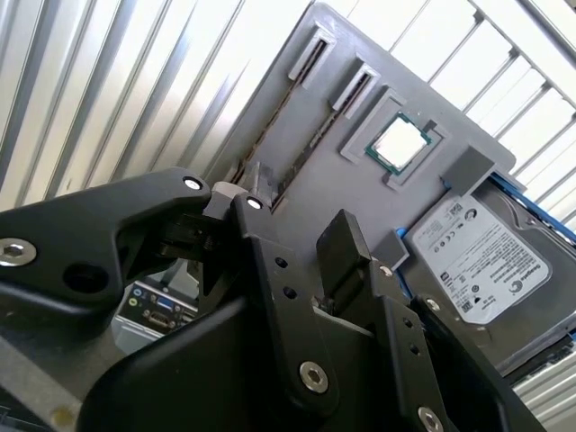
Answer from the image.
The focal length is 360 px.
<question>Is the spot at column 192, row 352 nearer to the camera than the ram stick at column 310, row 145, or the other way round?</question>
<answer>the spot at column 192, row 352</answer>
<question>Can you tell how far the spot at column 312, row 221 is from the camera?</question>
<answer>31.1 centimeters</answer>
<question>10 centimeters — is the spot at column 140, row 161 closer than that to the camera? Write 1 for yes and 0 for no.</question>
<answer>0</answer>
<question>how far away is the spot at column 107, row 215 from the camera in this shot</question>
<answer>7.7 centimeters</answer>
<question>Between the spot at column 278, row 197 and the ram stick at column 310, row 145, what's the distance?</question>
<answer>4.7 centimeters</answer>
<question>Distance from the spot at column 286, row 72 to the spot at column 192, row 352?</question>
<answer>22.6 centimeters</answer>
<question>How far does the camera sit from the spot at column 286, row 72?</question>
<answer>25.1 centimeters</answer>
